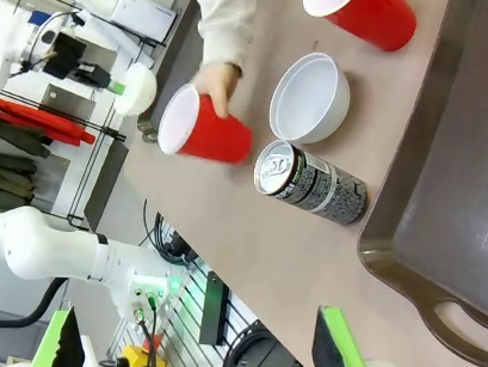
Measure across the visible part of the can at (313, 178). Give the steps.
Physical span ≈ 4.9 cm
Endpoints: (302, 209), (321, 160)
Apparent span = √((321 − 302)² + (209 − 160)²) = 53 px
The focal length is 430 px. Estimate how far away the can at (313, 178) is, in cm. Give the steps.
Depth = focal length × physical span ÷ apparent span = 430 × 4.9 ÷ 53 = 39.8 cm
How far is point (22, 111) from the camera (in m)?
3.998
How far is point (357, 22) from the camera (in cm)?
39.4
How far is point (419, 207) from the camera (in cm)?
35.7
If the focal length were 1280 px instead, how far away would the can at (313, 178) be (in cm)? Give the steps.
Depth = focal length × physical span ÷ apparent span = 1280 × 4.9 ÷ 53 = 118.3 cm
